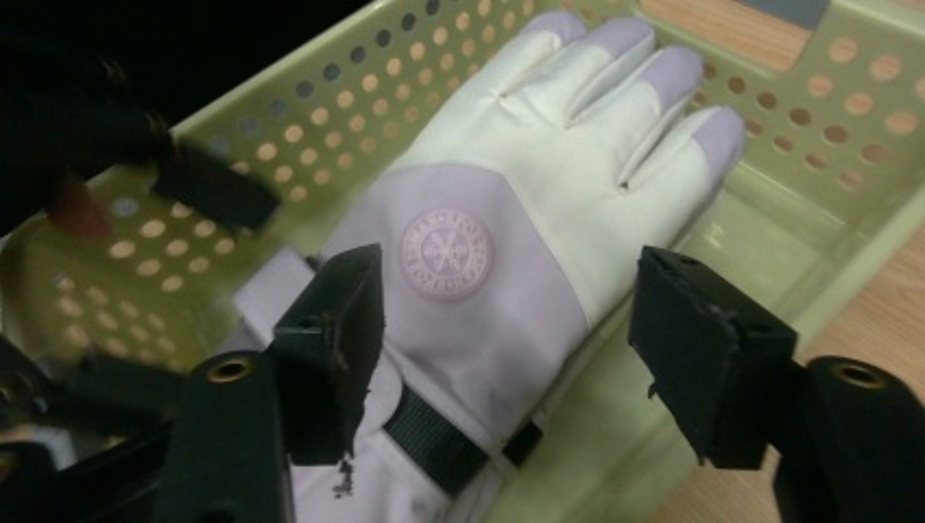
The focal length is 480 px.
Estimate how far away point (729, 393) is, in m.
0.070
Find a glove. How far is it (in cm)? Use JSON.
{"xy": [559, 171], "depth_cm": 15.6}
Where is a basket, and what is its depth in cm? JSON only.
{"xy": [817, 212], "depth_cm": 21.2}
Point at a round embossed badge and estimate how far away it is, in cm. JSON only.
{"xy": [443, 240], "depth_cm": 14.5}
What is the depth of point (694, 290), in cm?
8.0
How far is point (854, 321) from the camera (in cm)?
19.1
